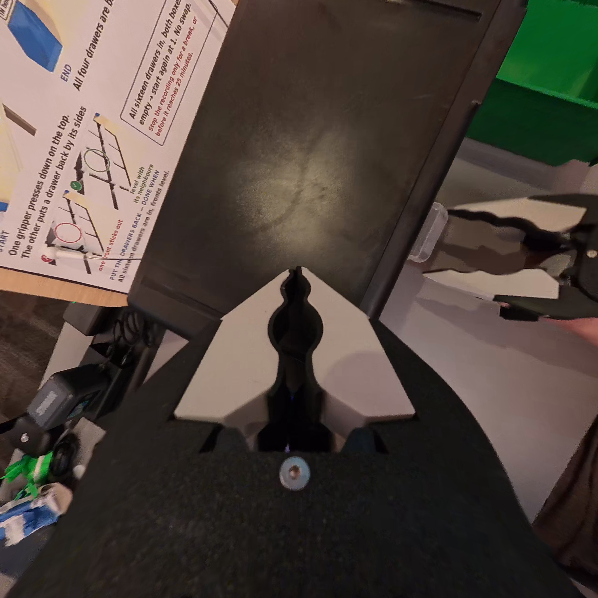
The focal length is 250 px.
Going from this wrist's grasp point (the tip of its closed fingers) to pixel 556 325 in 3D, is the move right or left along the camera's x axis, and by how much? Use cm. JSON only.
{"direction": "right", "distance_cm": 32.6}

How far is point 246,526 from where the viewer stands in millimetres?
43

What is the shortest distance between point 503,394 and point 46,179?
52.6 cm

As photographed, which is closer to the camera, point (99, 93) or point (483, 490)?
point (483, 490)

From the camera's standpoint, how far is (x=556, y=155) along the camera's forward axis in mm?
294

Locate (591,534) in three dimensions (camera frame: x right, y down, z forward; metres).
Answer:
(0.401, 0.323, 0.344)

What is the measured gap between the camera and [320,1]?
0.15 meters

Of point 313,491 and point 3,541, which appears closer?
point 313,491

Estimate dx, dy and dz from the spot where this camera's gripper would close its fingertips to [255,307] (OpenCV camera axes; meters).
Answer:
(-0.018, 0.018, -0.050)

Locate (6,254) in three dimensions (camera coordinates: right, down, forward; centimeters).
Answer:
(-22.1, -3.3, 19.0)

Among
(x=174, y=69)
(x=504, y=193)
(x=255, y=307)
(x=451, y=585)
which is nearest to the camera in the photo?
(x=451, y=585)

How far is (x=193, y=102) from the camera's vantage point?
9.09 inches

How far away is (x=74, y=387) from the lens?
34.4 cm

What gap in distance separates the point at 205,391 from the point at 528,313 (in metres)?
0.29

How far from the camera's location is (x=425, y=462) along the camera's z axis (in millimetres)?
55

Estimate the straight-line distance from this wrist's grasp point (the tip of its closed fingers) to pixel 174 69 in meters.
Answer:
0.22

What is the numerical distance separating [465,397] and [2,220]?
1.649 feet

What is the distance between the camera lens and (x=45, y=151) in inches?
7.24

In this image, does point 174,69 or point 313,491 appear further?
point 174,69

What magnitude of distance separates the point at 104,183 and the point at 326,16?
0.666 ft

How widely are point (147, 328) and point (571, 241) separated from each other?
52.2cm

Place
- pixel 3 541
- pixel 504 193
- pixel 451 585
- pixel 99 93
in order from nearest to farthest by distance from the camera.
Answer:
pixel 451 585 → pixel 99 93 → pixel 504 193 → pixel 3 541

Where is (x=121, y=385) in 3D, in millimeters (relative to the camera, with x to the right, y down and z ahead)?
(-291, 141, 410)

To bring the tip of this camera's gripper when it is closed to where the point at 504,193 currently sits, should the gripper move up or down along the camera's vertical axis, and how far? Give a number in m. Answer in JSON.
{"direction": "up", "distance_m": 0.122}

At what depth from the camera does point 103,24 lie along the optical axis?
179 millimetres

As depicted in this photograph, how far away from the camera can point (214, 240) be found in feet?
0.54

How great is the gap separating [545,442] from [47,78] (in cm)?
61.2
